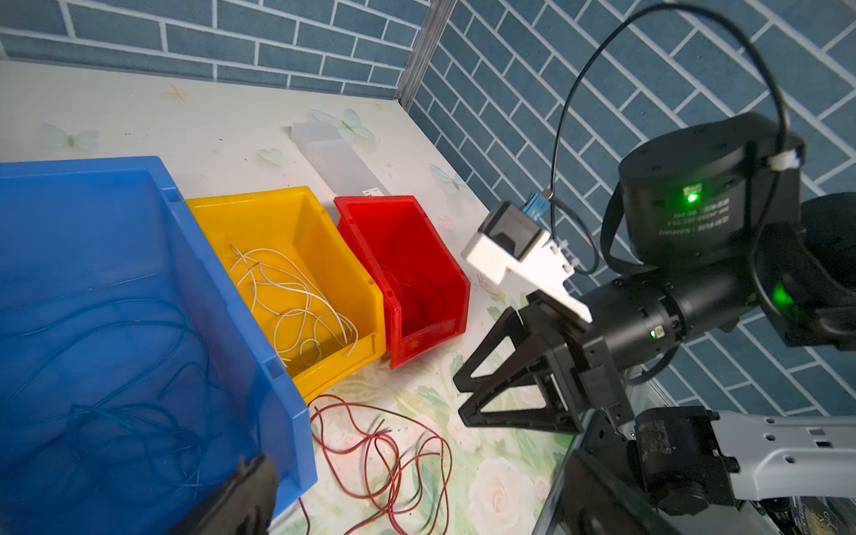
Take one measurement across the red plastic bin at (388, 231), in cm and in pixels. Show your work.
True span ≈ 17.8 cm
Edge pixels: (381, 197), (437, 344)
Apparent span = √((437 − 381)² + (344 − 197)²) = 157 px
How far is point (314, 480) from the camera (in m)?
0.195
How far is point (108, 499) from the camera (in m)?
0.192
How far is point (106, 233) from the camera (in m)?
0.216
